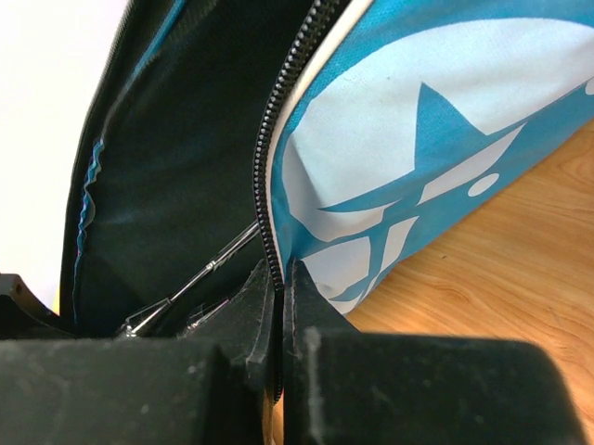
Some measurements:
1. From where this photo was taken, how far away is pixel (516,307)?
8.1 inches
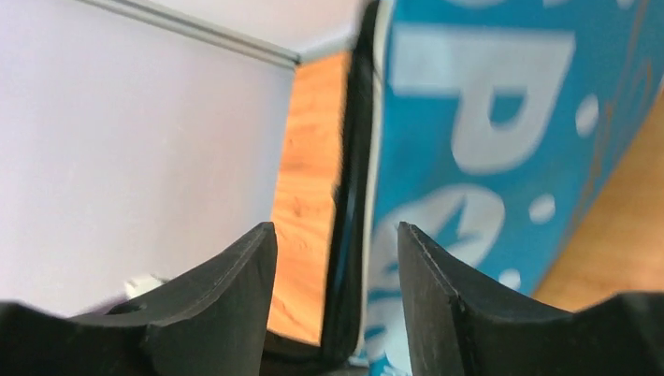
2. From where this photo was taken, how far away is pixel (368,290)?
9.7 inches
